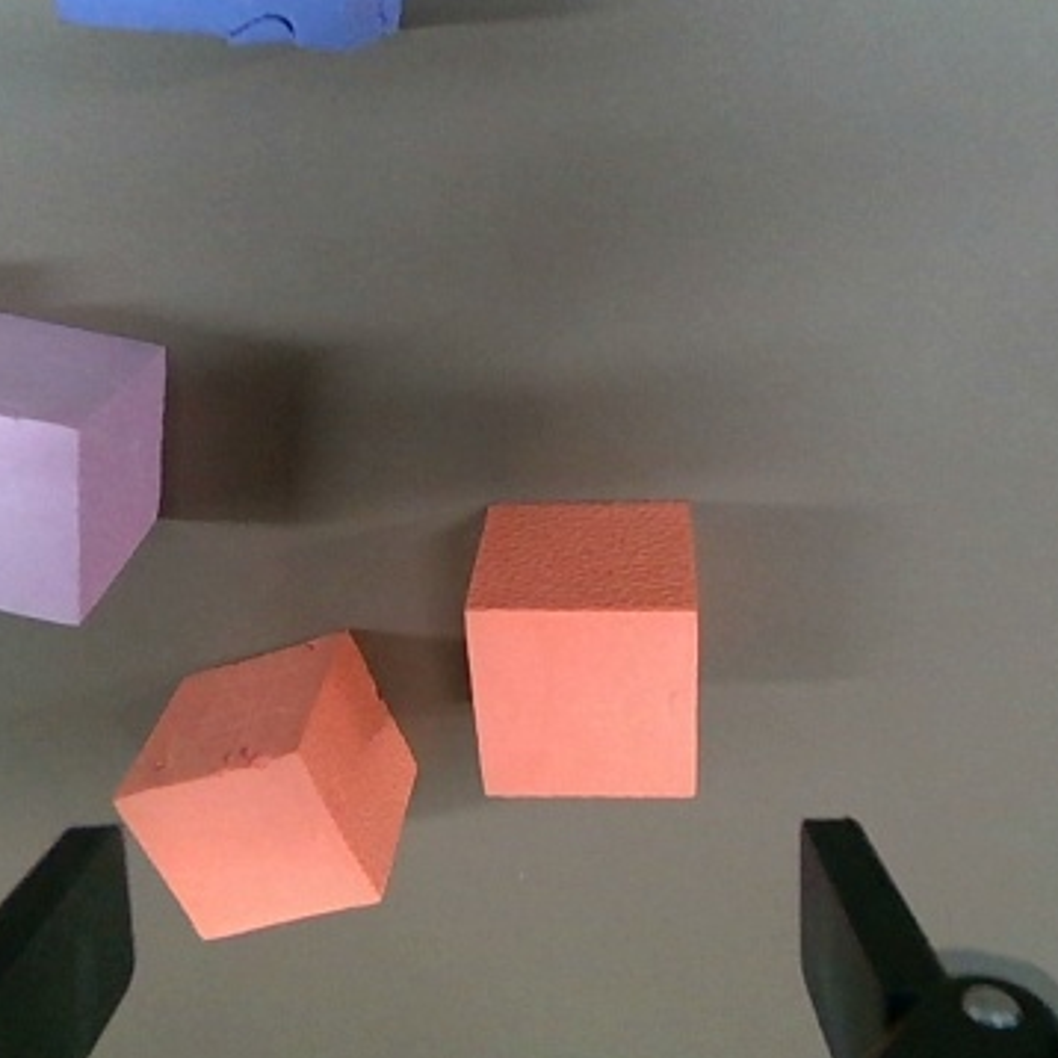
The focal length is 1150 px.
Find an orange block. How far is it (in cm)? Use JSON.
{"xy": [261, 799], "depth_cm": 32.3}
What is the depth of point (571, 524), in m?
0.331
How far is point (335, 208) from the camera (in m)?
0.311
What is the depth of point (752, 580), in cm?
34.9
